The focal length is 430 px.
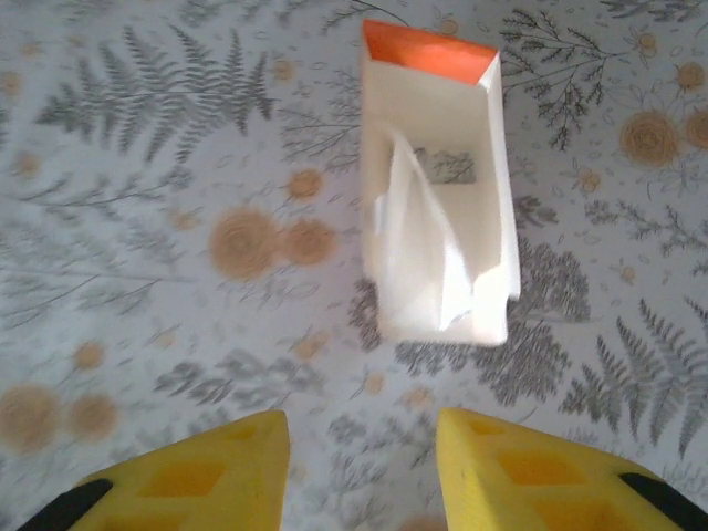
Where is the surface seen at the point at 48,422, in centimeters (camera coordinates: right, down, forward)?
(-19.3, 9.8, 26.6)

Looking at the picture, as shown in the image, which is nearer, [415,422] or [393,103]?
[393,103]

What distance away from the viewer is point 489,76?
157 millimetres

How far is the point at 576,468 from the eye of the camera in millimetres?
66

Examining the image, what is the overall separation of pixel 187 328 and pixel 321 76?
188 mm

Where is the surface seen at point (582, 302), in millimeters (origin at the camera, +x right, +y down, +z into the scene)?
(147, 24, 280)

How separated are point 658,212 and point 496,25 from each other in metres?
0.169

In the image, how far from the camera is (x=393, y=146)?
16.7 cm

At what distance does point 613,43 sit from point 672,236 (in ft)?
0.458

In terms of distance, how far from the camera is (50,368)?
270 mm

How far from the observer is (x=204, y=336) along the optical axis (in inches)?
10.77

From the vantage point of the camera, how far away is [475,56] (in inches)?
6.17

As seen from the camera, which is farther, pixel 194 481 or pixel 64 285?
pixel 64 285

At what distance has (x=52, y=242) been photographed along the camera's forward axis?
278 mm

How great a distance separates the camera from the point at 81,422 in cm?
26.7

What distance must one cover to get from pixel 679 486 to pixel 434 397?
0.164 meters

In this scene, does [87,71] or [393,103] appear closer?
[393,103]

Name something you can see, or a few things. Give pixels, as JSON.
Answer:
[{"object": "filter box", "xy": [437, 211]}]
